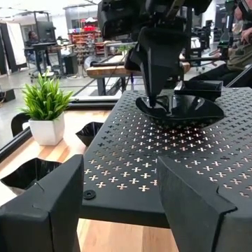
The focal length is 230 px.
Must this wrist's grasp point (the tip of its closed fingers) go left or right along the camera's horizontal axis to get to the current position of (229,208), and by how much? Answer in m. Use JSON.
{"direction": "right", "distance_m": 0.028}

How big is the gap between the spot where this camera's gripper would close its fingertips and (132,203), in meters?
0.068

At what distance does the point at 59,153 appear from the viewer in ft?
1.732

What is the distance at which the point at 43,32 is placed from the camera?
4.526 m

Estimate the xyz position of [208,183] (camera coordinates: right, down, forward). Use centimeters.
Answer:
(2.8, 1.9, 7.9)

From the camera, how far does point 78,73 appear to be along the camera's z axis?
4807 mm

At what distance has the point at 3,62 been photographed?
14.317ft

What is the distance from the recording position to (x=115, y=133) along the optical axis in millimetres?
274

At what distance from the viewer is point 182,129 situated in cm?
28.0

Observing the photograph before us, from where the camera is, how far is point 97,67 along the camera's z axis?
201.0 cm

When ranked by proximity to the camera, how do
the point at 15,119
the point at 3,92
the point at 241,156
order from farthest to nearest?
the point at 3,92
the point at 15,119
the point at 241,156

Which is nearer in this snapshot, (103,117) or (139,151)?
(139,151)

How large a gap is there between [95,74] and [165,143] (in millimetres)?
1799

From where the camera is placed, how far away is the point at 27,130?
622mm

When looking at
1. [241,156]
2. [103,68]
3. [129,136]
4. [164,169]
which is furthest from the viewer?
[103,68]

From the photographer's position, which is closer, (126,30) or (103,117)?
(126,30)

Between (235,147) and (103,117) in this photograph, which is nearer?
(235,147)

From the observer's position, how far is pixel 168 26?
0.293 m

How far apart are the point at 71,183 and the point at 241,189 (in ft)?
0.489

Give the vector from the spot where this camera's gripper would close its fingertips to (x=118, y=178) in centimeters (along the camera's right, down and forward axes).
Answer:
(-0.6, 2.5, 8.4)

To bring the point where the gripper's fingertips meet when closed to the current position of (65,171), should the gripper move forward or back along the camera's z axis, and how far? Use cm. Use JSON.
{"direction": "back", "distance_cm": 2.7}

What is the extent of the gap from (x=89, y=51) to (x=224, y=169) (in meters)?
4.788

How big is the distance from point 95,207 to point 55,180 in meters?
0.101

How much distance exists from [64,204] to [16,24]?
5329 mm

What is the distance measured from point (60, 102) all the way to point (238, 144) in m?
0.416

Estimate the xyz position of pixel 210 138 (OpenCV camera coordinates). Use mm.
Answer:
(92, 14, 257)

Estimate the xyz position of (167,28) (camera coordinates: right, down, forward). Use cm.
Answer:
(5.2, -12.3, 29.3)
